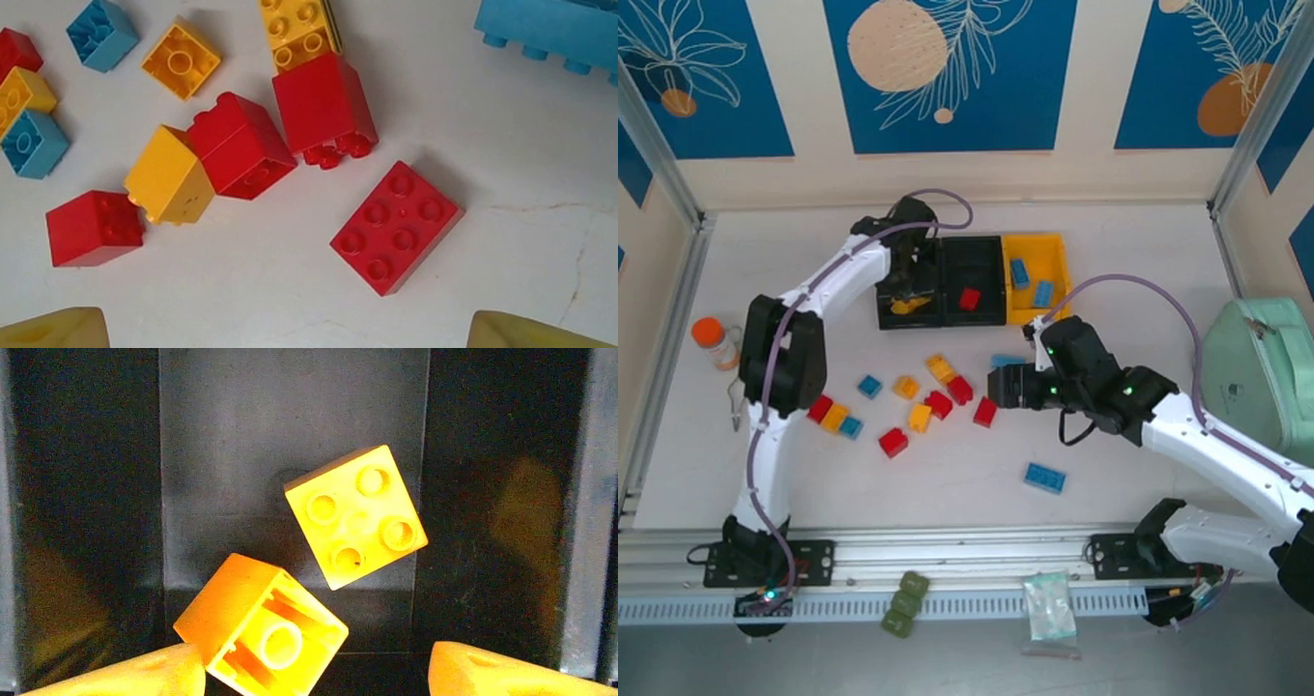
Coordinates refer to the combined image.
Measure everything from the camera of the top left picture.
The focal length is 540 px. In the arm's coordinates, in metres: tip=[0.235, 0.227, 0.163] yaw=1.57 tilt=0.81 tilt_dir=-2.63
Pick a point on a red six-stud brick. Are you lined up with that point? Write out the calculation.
Red six-stud brick: pixel (396, 226)
Going straight down, the gripper lands at: (451, 293)
Offset right in the image: about -0.017 m
Offset up in the image: about 0.028 m
Image right, in the arm's axes = (cos(yaw), sin(yaw)) = (cos(1.57), sin(1.57)) = (0.001, 1.000)
Image up, in the arm's axes = (-sin(yaw), cos(yaw)) = (-1.000, 0.001)
Move = offset right * image right + offset up * image up = -0.017 * (0.001, 1.000) + 0.028 * (-1.000, 0.001) = (-0.028, -0.017) m
Target = tip + move = (0.235, 0.227) + (-0.028, -0.017) = (0.207, 0.210) m
Distance to move = sqrt((-0.028)^2 + (-0.017)^2) = 0.033 m
Lined up (within 0.02 m)? 0.033 >= 0.02, so no
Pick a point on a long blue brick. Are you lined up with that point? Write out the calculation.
Long blue brick: pixel (575, 29)
Going straight down, the gripper lands at: (451, 293)
Offset right in the image: about 0.055 m
Offset up in the image: about 0.093 m
Image right, in the arm's axes = (cos(yaw), sin(yaw)) = (cos(1.57), sin(1.57)) = (0.001, 1.000)
Image up, in the arm's axes = (-sin(yaw), cos(yaw)) = (-1.000, 0.001)
Move = offset right * image right + offset up * image up = 0.055 * (0.001, 1.000) + 0.093 * (-1.000, 0.001) = (-0.093, 0.055) m
Target = tip + move = (0.235, 0.227) + (-0.093, 0.055) = (0.142, 0.282) m
Distance to move = sqrt((-0.093)^2 + 0.055^2) = 0.108 m
Lined up (within 0.02 m)? 0.108 >= 0.02, so no
